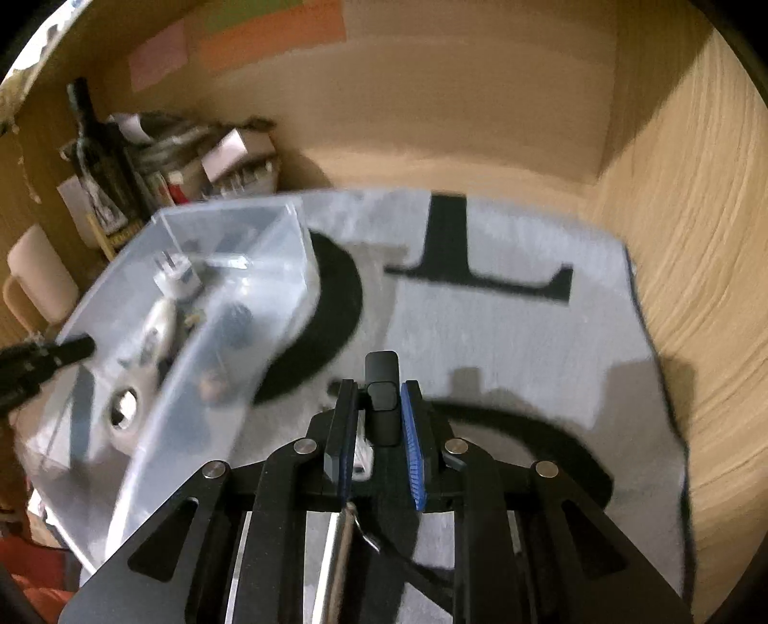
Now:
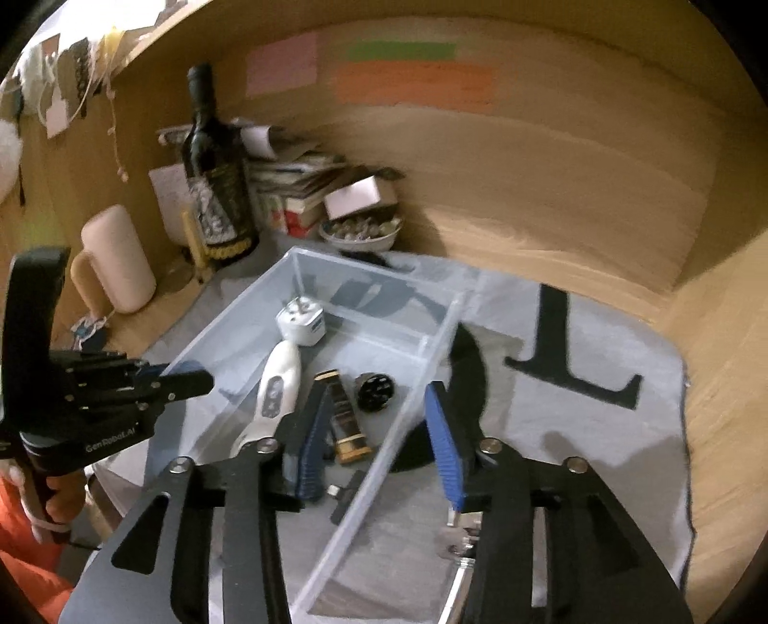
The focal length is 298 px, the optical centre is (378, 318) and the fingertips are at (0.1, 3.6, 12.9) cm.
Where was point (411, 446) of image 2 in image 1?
[274, 373]
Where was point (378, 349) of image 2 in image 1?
[246, 285]
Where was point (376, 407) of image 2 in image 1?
[242, 340]
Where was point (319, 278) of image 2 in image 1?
[190, 234]
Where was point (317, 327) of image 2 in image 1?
[188, 278]
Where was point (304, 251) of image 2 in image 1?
[169, 212]
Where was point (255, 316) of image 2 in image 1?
[134, 282]
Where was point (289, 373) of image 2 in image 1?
[163, 324]
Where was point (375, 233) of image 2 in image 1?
[249, 182]
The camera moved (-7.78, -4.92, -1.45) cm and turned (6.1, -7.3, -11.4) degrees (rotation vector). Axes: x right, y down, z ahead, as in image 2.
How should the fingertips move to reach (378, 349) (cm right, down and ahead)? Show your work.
In image 1: (246, 285)
Lens distortion: too large to triangulate
Depth by eye: about 27.5 cm
Right of the camera = (x - centre x) * depth / focal length = (378 - 378) * 27.5 / 298 = 0.0 cm
Down from the camera = (y - centre y) * depth / focal length = (349 - 318) * 27.5 / 298 = 2.9 cm
From the fingertips = (right, down, depth) - fingertips = (0.0, 2.9, 27.5) - (0.1, 3.6, 12.9) = (-0.1, -0.7, 14.6) cm
If I closed now, would that point be between the fingertips? no
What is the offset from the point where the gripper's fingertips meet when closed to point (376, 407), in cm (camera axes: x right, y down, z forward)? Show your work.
In image 1: (242, 340)
Lens distortion: too large to triangulate
Depth by eye: about 22.3 cm
Right of the camera: about -0.2 cm
Down from the camera: about 6.9 cm
From the fingertips = (right, down, depth) - fingertips = (-0.2, 6.9, 22.3) - (0.1, 3.6, 12.9) = (-0.3, 3.3, 9.4) cm
If I closed now, would that point be between the fingertips? no
